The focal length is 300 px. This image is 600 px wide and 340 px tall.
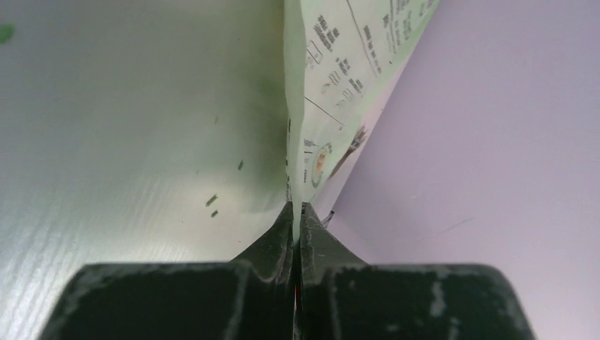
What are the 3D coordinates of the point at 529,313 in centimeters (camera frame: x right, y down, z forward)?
(51.3, 31.9, 67.7)

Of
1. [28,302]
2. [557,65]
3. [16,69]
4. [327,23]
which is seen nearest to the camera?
[16,69]

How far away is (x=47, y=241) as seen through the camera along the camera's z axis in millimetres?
87

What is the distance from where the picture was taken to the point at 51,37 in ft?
0.21

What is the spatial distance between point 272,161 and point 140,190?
116 mm

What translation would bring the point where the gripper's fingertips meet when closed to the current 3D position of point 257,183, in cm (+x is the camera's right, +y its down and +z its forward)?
(-2.9, -0.9, 6.6)

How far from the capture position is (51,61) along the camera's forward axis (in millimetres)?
66

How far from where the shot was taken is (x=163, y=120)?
0.10 metres

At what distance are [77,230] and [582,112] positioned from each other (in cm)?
86.2

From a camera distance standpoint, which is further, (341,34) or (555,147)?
(555,147)

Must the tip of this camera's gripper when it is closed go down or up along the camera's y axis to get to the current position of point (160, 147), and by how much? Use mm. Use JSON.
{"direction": "up", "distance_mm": 26}

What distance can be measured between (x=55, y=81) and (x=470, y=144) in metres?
0.77

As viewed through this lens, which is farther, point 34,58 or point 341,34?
point 341,34

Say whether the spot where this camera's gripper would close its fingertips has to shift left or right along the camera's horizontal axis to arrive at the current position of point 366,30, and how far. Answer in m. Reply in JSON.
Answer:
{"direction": "right", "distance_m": 0.041}

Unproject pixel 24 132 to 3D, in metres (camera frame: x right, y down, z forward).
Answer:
(-0.063, -0.009, 0.068)

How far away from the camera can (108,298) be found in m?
0.03

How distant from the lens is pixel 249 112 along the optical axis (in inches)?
6.16

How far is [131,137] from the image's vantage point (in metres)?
0.10

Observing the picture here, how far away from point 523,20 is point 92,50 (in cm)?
84.9

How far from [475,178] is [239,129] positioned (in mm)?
696

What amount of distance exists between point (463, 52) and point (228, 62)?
737mm

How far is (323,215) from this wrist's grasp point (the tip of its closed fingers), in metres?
0.53

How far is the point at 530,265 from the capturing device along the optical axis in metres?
0.67

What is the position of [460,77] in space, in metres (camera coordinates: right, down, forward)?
(0.368, -0.217, 0.699)

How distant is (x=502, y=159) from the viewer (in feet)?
2.23

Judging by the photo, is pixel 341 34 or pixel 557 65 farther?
pixel 557 65

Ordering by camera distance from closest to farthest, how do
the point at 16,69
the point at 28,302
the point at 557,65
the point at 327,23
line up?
the point at 16,69
the point at 28,302
the point at 327,23
the point at 557,65
